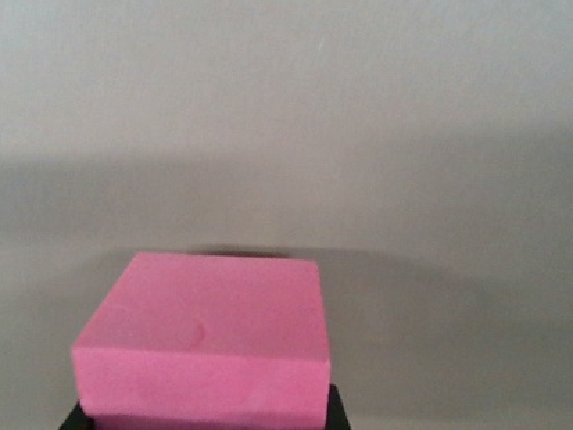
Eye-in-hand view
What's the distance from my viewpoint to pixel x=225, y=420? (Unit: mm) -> approx. 126 mm
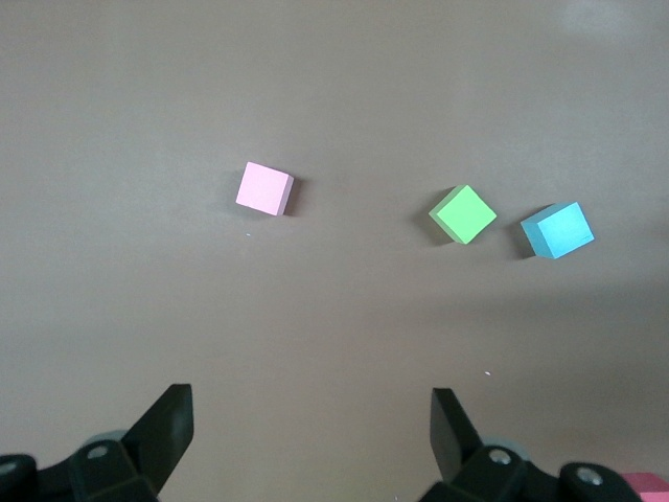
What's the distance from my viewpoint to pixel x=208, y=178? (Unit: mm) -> approx. 625 mm
